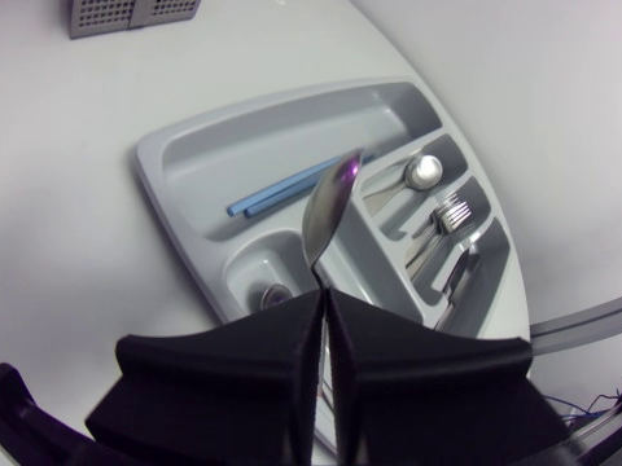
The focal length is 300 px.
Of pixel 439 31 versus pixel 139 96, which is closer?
pixel 139 96

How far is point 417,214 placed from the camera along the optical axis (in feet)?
0.956

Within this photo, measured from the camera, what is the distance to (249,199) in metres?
0.210

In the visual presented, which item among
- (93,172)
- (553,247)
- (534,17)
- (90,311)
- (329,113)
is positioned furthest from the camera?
(553,247)

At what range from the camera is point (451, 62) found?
490 mm

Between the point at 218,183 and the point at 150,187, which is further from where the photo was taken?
the point at 218,183

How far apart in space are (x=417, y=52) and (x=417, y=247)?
1.556 feet

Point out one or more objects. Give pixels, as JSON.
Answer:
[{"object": "held spoon", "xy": [329, 212]}]

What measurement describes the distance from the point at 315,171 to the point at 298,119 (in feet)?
0.165

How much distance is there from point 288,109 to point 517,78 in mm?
515

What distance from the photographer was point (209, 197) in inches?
7.79

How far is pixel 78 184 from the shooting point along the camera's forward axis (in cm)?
14.7

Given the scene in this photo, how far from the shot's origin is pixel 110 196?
0.159m

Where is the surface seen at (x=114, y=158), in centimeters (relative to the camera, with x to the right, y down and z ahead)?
(-13.7, -4.9, 16.6)

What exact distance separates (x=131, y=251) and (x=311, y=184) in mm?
154

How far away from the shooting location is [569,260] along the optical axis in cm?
52.6

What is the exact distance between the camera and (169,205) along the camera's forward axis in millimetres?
151

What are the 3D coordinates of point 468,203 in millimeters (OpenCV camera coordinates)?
(215, -38, 361)
